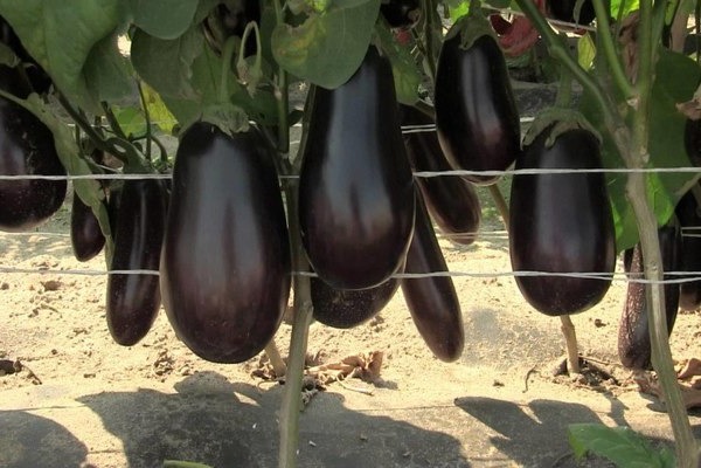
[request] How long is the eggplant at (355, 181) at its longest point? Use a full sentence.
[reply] From one end to the other, the eggplant at (355, 181) is roughly 0.2 meters.
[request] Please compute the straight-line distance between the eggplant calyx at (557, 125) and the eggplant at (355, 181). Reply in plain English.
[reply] Straight-line distance, the eggplant calyx at (557, 125) to the eggplant at (355, 181): 0.2 meters.
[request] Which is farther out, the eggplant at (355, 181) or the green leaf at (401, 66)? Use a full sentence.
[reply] Given the eggplant at (355, 181) and the green leaf at (401, 66), the farther one from the lens is the green leaf.
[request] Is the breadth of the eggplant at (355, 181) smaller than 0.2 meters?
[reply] Yep
